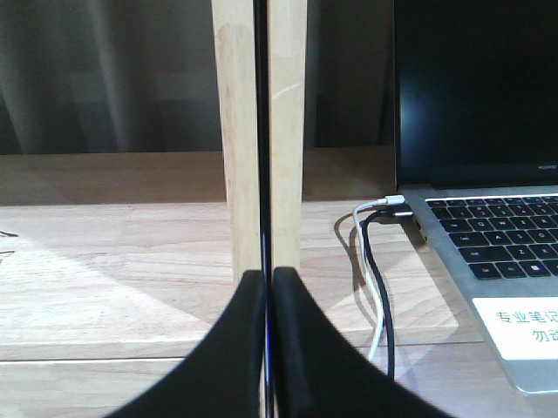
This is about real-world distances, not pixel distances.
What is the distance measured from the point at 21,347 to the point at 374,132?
1.700ft

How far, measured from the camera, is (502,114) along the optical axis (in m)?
0.436

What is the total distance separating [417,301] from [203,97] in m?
0.439

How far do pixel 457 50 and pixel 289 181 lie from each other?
31.7 cm

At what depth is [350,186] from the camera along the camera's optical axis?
1.542 ft

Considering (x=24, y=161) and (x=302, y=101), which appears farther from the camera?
(x=24, y=161)

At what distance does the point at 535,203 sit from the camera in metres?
0.407

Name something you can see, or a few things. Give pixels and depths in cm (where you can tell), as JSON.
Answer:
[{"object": "light wooden upright post", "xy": [286, 131], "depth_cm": 18.8}, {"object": "black cable", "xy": [372, 262]}]

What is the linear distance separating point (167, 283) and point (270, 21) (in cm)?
23.2

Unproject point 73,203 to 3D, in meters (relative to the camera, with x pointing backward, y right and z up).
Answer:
(-0.449, -0.201, -0.012)

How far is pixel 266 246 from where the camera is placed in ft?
0.695

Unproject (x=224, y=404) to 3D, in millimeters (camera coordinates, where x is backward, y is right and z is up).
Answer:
(-60, -6, -29)

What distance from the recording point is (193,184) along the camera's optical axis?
479mm

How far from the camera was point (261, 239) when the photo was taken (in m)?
0.211

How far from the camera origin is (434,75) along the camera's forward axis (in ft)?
1.408

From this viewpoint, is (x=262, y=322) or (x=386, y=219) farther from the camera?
(x=386, y=219)

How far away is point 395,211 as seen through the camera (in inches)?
15.91

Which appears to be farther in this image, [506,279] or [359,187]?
[359,187]
